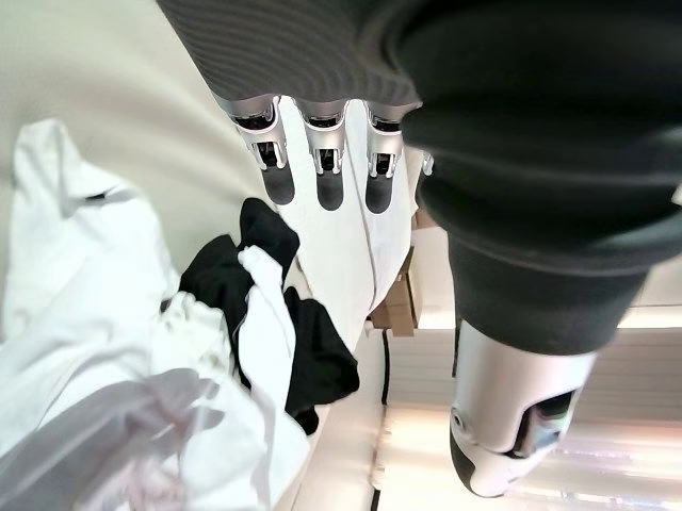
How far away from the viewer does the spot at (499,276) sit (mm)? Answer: 62 mm, roughly.
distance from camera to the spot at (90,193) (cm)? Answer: Approximately 27.1 cm.
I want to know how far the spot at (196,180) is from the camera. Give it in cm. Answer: Maybe 37.2 cm.
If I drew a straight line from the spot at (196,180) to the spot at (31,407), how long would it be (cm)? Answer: Around 25.0 cm.
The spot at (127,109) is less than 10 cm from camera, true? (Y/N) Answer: N
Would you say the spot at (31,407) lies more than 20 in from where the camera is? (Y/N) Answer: N
